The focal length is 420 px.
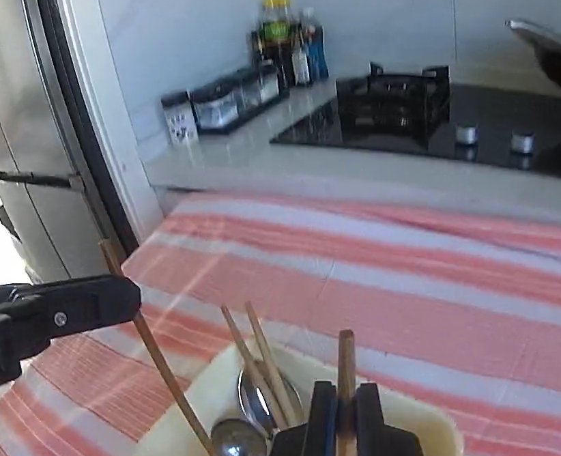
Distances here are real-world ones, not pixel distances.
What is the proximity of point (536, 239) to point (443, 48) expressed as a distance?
27.08 inches

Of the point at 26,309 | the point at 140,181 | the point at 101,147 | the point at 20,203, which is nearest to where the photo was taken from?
the point at 26,309

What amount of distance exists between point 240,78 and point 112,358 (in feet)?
2.085

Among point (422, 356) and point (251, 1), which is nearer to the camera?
point (422, 356)

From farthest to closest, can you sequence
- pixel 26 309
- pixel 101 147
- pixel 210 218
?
pixel 101 147 > pixel 210 218 > pixel 26 309

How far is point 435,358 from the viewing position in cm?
35.8

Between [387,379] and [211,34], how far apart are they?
2.767 ft

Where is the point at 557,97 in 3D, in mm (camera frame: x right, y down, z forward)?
(598, -315, 757)

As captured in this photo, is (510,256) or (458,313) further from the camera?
(510,256)

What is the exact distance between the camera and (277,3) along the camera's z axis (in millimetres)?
981

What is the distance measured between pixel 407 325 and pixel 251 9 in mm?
915

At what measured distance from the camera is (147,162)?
32.17 inches

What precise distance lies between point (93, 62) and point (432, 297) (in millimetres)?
673

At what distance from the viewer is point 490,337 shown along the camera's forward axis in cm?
36.0

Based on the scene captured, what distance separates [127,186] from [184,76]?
26.7 centimetres

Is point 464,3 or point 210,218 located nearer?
point 210,218

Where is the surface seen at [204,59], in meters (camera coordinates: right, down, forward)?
(-0.181, -0.386, 0.896)

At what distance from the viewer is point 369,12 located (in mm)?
971

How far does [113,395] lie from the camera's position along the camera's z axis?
0.402 m

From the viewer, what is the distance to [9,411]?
16.23 inches

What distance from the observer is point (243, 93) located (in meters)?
0.878

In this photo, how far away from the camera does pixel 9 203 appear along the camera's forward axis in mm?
1347

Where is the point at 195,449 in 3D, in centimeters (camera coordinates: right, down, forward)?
(-5.9, 13.8, 23.8)
